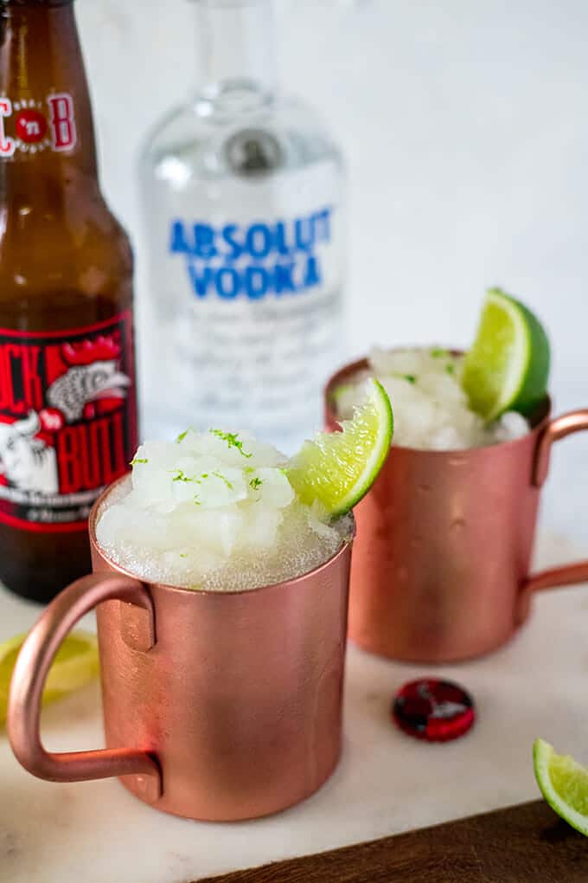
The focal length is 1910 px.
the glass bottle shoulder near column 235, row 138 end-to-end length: 8.7 centimeters
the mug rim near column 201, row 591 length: 7.8 centimeters
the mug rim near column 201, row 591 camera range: 58.7 centimeters
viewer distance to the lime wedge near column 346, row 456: 61.9 centimeters
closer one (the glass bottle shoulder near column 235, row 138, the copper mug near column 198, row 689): the copper mug
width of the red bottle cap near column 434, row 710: 3.0 centimeters
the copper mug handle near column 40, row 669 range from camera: 56.8 centimeters
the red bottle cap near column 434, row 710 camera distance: 68.5 centimeters
